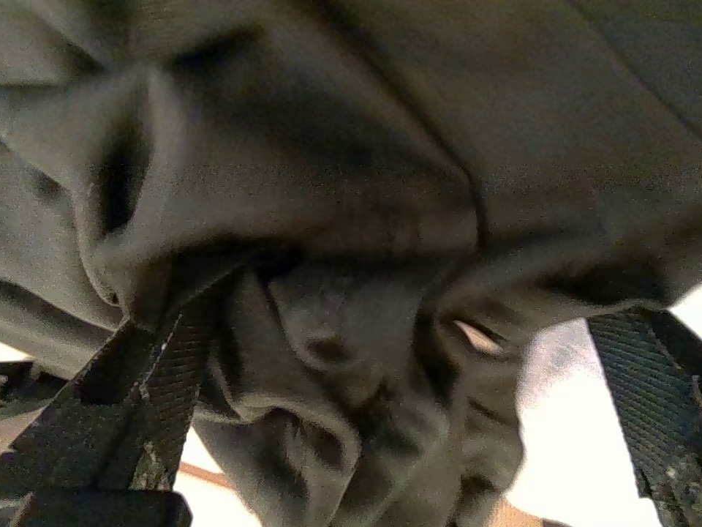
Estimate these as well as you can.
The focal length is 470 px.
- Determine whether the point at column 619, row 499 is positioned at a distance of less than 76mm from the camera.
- No.
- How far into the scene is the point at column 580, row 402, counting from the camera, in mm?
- 148mm.
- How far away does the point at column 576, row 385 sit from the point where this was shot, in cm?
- 14.3cm.
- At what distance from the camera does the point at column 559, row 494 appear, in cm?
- 19.5cm.
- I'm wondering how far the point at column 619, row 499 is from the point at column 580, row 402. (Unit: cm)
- 7.1cm.
